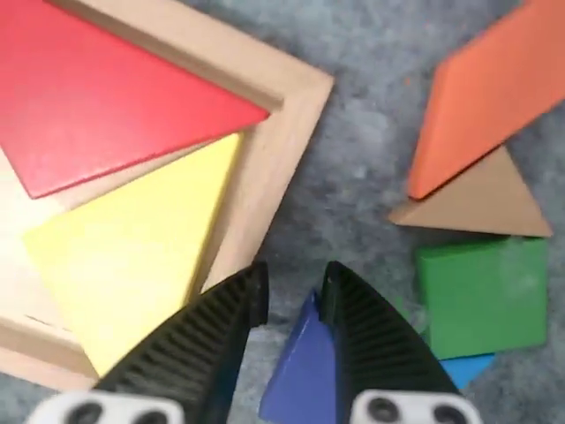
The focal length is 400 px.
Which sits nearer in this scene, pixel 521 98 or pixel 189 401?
pixel 189 401

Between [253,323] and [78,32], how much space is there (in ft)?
0.292

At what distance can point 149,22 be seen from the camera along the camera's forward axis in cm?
9.9

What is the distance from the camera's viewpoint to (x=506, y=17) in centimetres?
10.3

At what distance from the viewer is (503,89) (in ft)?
0.337

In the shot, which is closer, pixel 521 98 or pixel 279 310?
pixel 521 98

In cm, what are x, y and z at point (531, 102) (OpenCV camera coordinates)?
(6.5, -2.7, 10.3)

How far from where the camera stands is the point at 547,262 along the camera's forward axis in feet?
0.410

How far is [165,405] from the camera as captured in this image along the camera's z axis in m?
0.072

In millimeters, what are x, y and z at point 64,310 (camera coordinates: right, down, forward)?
(-65, 31, 123)

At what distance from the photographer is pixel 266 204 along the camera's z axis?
11.3cm

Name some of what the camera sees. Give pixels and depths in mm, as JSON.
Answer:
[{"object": "tan triangle", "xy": [481, 203], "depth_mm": 112}]

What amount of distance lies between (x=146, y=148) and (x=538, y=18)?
0.105 metres

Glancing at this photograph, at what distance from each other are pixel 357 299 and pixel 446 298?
0.032 m

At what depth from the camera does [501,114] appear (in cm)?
10.4

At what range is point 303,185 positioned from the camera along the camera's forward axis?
12.0cm

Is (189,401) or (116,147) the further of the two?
(116,147)

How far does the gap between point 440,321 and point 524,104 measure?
0.065 m
